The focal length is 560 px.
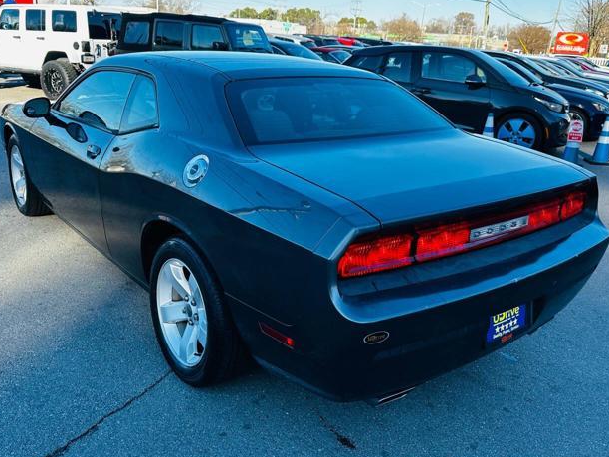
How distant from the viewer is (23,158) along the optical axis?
4641 millimetres

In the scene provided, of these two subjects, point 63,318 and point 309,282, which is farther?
point 63,318

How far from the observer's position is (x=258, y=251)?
7.08 feet

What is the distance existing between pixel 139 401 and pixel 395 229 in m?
1.51

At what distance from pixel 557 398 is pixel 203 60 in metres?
2.59

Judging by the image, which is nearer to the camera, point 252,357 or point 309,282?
point 309,282

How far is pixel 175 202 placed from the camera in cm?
262

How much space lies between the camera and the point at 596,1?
143 ft

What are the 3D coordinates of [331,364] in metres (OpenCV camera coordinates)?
(0.10, 0.48, 2.00)

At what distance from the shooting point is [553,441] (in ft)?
8.23

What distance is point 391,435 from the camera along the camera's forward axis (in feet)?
8.21

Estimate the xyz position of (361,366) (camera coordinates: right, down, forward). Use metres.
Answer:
(0.20, 0.49, 2.00)

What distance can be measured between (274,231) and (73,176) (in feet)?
7.02

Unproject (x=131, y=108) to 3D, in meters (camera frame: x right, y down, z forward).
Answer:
(-0.99, -0.69, 3.20)

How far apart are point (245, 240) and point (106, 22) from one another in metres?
13.1

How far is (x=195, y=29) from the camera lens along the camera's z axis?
36.0 ft

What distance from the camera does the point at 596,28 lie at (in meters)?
43.9

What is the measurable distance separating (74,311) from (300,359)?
1.98 metres

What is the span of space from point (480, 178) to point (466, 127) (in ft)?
23.2

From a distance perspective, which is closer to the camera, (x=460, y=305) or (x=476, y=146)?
(x=460, y=305)

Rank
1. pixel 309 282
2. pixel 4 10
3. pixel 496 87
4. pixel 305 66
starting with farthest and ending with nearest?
pixel 4 10 > pixel 496 87 > pixel 305 66 > pixel 309 282

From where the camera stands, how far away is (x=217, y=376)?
2.63m

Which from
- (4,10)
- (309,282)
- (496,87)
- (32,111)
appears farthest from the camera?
(4,10)
